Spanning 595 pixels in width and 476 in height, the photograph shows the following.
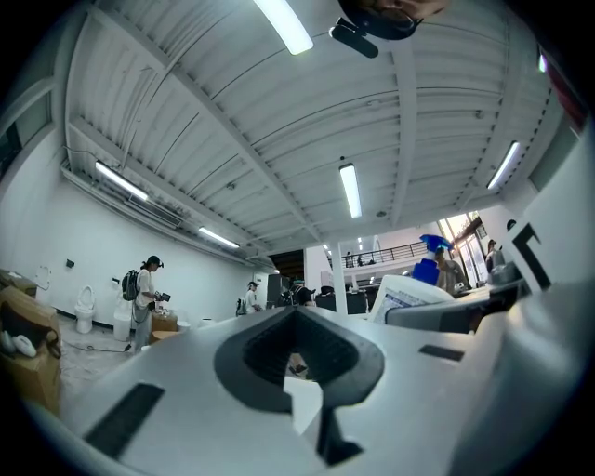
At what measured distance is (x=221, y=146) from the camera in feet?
4.994

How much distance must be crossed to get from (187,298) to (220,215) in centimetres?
248.9

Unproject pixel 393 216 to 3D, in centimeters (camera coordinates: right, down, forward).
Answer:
(218.4, -49.9, 277.3)

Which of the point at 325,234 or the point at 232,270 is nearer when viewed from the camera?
the point at 325,234

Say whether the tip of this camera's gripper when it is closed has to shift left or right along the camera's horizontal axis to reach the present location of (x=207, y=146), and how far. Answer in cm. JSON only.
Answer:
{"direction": "left", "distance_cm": 118.4}

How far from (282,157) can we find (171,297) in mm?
4036

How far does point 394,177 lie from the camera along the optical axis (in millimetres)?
1956

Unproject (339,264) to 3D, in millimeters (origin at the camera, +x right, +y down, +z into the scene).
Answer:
(1051, 638, 3294)

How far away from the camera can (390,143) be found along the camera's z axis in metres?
1.447

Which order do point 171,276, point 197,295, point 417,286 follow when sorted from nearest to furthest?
point 417,286, point 171,276, point 197,295

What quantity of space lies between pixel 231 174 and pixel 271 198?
0.819 m

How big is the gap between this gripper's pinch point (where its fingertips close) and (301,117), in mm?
1803

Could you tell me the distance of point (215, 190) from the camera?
2.215 meters

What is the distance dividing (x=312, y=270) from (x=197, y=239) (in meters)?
3.532

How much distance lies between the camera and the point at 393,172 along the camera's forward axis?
1876 mm

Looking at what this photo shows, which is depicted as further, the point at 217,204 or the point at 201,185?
the point at 217,204

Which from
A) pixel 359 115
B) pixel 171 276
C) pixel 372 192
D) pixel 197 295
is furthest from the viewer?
pixel 197 295

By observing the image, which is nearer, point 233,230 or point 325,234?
point 233,230

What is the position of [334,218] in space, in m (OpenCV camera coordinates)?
(0.836, -0.450, 3.033)

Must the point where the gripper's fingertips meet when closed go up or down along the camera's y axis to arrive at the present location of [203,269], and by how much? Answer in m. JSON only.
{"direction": "down", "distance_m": 0.871}

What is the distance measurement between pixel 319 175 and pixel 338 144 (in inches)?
21.89

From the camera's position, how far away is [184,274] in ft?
10.350

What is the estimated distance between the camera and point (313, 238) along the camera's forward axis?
149.77 inches

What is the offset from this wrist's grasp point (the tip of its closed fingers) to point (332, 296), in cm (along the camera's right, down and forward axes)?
(86.8, 136.2, 312.4)

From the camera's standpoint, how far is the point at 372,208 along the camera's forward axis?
2.770 meters

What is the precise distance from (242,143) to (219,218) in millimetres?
1964

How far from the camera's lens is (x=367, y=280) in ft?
26.074
